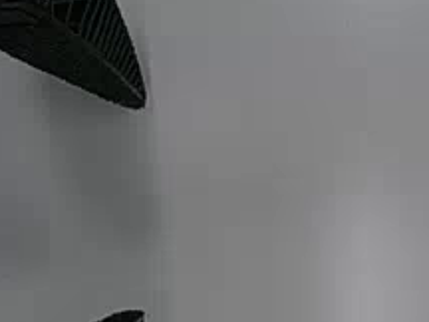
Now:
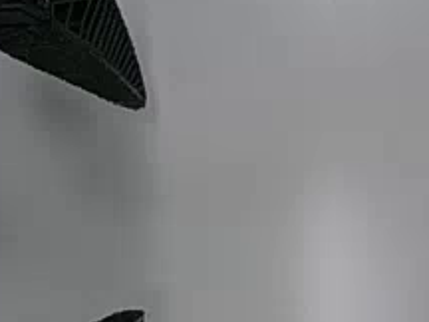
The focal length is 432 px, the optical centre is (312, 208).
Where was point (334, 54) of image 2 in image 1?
[390, 41]
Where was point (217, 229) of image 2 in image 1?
[265, 220]
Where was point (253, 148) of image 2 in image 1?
[304, 137]
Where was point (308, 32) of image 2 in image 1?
[364, 17]
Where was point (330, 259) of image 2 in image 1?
[378, 256]
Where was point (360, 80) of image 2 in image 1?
[415, 69]
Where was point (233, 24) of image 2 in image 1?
[289, 7]
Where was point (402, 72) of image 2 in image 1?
out of view
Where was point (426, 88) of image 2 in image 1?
out of view
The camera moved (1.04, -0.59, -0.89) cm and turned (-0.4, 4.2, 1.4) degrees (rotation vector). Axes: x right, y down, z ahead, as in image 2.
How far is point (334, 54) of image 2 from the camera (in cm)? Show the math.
Match in image 1: (390, 41)
Lens distortion: small
Corrected for the turn = (390, 41) rotated by (0.4, -4.2, -1.4) degrees = (354, 38)
Disparity in x = 354 - 334 = 20 px
Pixels from centre = 354 - 312 = 42 px
Depth = (focal length * move right - pixels from centre * move ahead) / disparity = (432 * 1.04 - 42 * (-0.89)) / 20 = (449.28 - (-37.38)) / 20 = 486.66 / 20 = 24.3 cm
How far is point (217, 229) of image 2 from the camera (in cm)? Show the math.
Match in image 1: (265, 220)
Lens distortion: small
Corrected for the turn = (265, 220) rotated by (0.4, -4.2, -1.4) degrees = (233, 219)
Disparity in x = 233 - 217 = 16 px
Pixels from centre = 233 - 312 = -79 px
Depth = (focal length * move right - pixels from centre * move ahead) / disparity = (432 * 1.04 - (-79) * (-0.89)) / 16 = (449.28 - 70.31) / 16 = 378.97 / 16 = 23.7 cm
